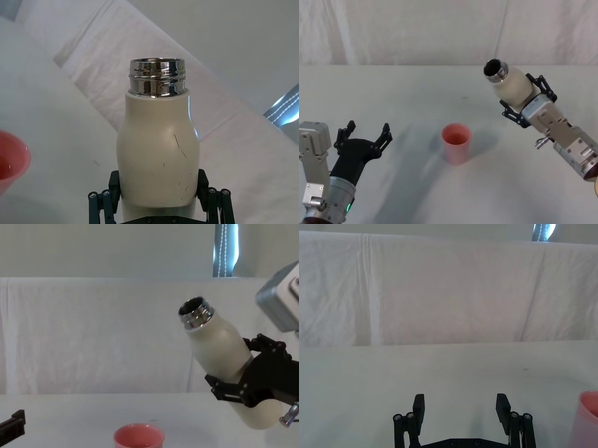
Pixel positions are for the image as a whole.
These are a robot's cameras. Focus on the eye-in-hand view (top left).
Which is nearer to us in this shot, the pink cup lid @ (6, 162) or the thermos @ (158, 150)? The thermos.
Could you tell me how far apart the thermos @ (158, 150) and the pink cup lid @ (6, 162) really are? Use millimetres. Approx. 182 millimetres.
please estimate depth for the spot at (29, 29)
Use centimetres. Approx. 77 centimetres.
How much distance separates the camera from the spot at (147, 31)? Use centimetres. Approx. 60 centimetres.
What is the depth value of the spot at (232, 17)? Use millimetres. Approx. 709 millimetres.
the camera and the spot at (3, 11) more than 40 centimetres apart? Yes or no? Yes.
